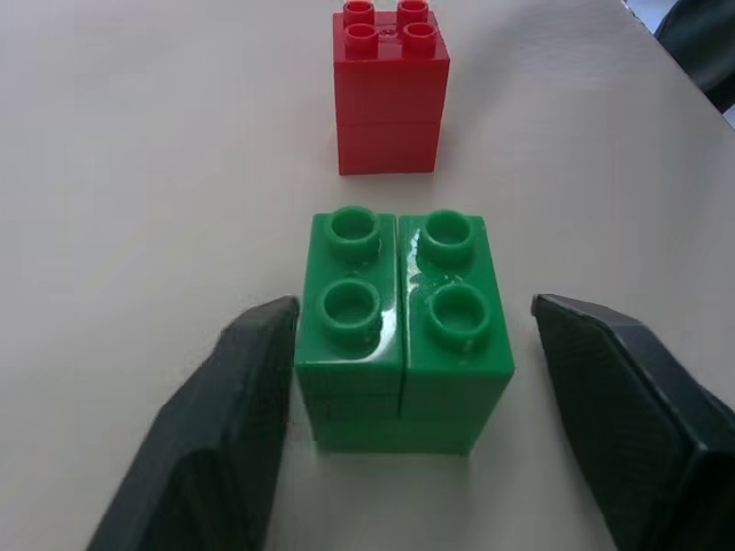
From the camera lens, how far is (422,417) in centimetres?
8.1

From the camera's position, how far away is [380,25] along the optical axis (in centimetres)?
13.7

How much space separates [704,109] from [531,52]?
7.3cm

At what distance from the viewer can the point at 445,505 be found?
87mm

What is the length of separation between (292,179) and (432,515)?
109mm

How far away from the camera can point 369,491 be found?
8.9cm

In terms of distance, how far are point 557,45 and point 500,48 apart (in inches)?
1.08

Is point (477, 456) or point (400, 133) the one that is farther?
point (400, 133)

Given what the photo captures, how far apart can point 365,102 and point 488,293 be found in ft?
0.258

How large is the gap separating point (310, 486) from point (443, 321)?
44 mm

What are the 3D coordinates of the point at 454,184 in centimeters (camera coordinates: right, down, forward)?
(2.8, -3.1, 14.8)

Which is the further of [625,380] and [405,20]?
[405,20]

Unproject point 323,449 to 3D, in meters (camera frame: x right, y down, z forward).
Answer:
(-0.009, 0.035, 0.093)

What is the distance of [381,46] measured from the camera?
128 millimetres

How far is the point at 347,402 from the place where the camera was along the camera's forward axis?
0.258 feet

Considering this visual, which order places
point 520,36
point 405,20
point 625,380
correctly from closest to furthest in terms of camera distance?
point 625,380 → point 405,20 → point 520,36

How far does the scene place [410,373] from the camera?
7.0 cm

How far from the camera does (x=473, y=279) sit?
0.080m

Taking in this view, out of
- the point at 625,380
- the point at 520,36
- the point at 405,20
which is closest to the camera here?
the point at 625,380

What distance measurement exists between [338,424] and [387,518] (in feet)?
0.070

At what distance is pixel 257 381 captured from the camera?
0.072m

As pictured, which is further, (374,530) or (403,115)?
(403,115)

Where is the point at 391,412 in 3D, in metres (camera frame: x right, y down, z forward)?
(0.004, 0.024, 0.081)
